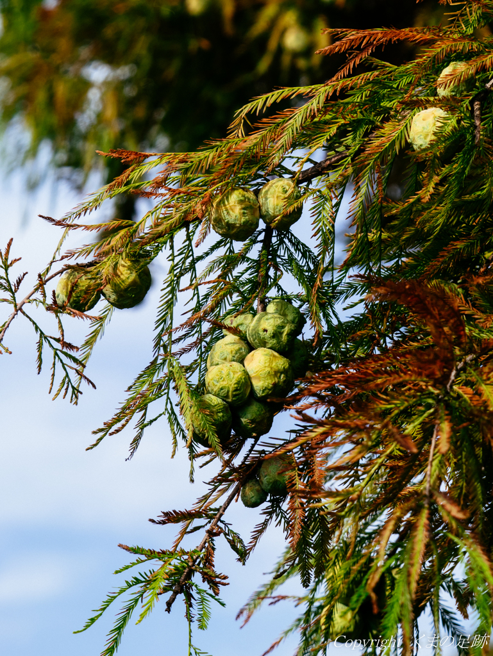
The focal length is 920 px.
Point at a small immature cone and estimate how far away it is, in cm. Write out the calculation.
Pixel: (236, 214)
Edges: (228, 237), (245, 189)
Apparent size = √((245 - 228)² + (237 - 189)²) = 51 px
Real size ≈ 2.6 cm
Depth = focal length × real size / apparent size = 920 × 2.6 / 51 = 46.9 cm
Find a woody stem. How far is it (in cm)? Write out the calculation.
Pixel: (264, 268)
Edges: (258, 312), (268, 225)
Apparent size = √((268 - 258)² + (312 - 225)²) = 88 px
Real size ≈ 4.6 cm
Depth = focal length × real size / apparent size = 920 × 4.6 / 88 = 48.1 cm
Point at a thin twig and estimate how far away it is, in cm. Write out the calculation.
Pixel: (201, 546)
Edges: (166, 610), (242, 478)
Apparent size = √((242 - 166)² + (610 - 478)²) = 152 px
Real size ≈ 7.3 cm
Depth = focal length × real size / apparent size = 920 × 7.3 / 152 = 44.2 cm
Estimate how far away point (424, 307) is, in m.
0.369
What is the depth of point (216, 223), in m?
0.464
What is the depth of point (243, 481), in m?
0.463
